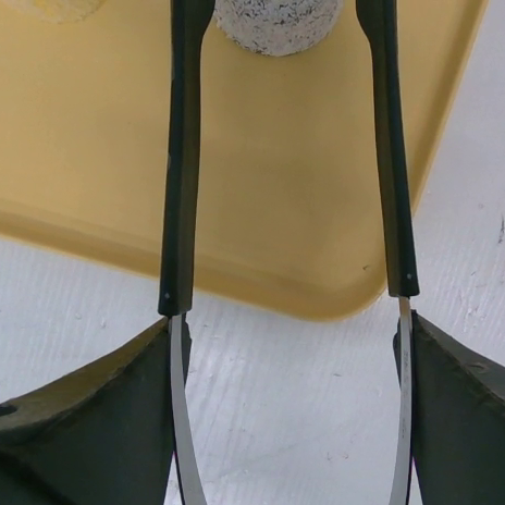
Can you tell me the distance from the gripper's fingers to the yellow tray at column 29, row 102? [centimeters] -> approximately 15.3 centimeters
